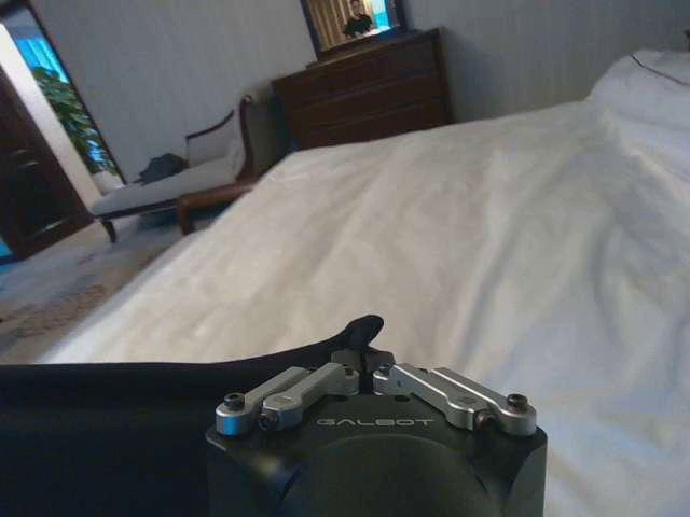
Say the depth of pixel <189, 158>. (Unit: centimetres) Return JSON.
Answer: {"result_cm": 377.8}
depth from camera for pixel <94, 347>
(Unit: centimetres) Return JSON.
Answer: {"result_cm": 71.0}
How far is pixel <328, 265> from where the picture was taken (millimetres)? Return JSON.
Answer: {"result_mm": 739}
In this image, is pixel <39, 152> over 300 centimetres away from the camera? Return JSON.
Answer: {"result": true}
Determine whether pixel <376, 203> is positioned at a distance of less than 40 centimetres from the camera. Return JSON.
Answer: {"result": false}
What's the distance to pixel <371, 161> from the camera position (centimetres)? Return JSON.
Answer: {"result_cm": 122.5}
